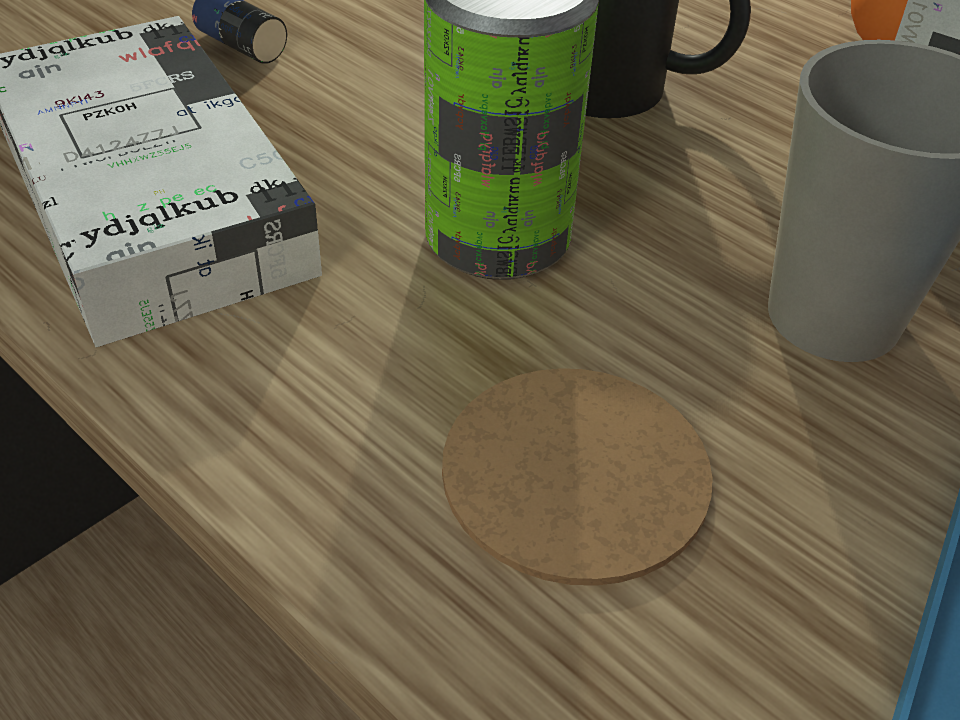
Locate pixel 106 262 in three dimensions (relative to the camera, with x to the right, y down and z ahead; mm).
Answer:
(-142, -37, 408)

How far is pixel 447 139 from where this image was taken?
0.425 meters

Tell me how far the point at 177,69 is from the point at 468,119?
0.175 metres

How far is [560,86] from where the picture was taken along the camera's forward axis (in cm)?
40.4

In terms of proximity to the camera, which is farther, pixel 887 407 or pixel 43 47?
pixel 43 47

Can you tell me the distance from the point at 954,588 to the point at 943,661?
0.098 ft

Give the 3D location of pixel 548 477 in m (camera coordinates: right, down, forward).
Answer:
(0.025, 0.042, 0.387)

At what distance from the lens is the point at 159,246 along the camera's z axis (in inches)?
16.36

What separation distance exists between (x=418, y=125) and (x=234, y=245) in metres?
0.157

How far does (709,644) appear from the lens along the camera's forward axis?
0.345 m

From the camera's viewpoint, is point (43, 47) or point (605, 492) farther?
point (43, 47)

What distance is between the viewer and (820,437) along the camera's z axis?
1.344 ft

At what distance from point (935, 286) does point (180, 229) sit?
324mm

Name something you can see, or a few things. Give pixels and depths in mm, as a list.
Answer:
- cup [867,196]: 375 mm
- coaster [576,476]: 387 mm

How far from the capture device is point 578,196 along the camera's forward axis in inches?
20.24

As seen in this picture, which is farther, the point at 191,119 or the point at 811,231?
the point at 191,119

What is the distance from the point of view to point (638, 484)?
386mm

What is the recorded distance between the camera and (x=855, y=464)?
40.1 cm
